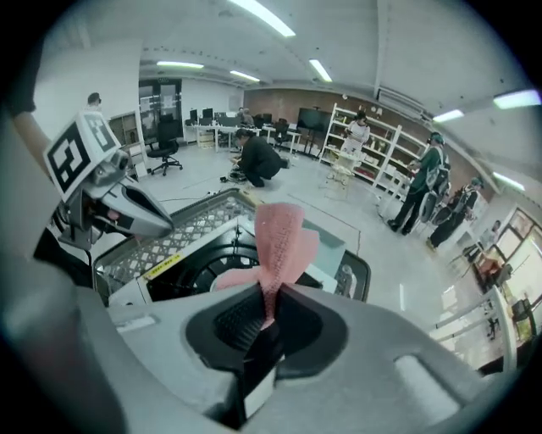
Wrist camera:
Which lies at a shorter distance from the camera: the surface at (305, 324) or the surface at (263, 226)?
The surface at (305, 324), it seems.
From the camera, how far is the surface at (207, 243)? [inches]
The surface at (207, 243) sits about 9.3in away.
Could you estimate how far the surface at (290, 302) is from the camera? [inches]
Close to 3.2in.
